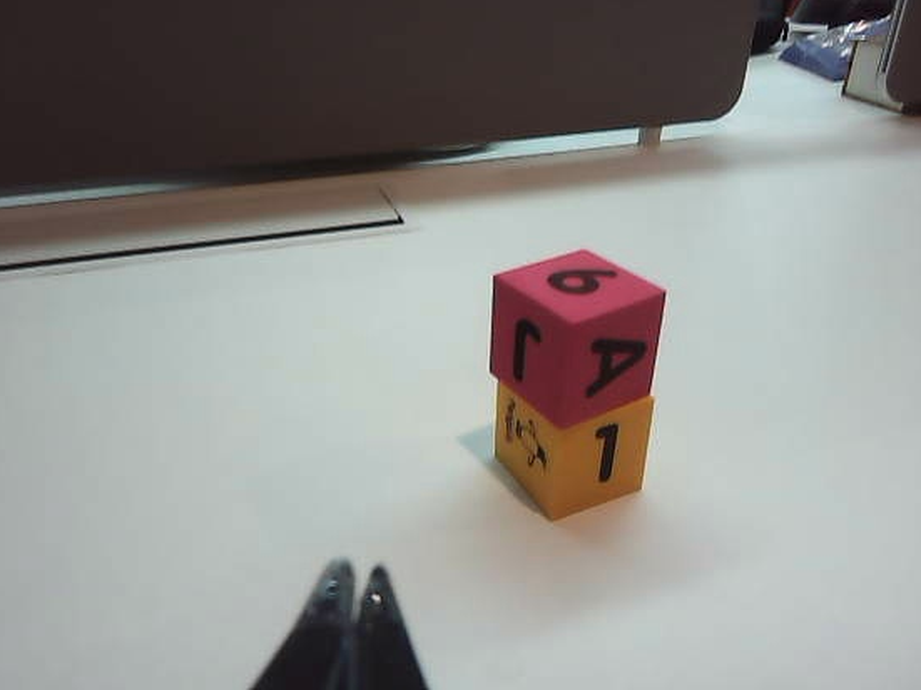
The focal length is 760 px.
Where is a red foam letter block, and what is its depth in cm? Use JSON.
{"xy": [577, 321], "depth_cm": 28.8}
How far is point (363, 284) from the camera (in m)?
0.539
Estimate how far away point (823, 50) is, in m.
1.165
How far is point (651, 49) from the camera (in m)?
0.764
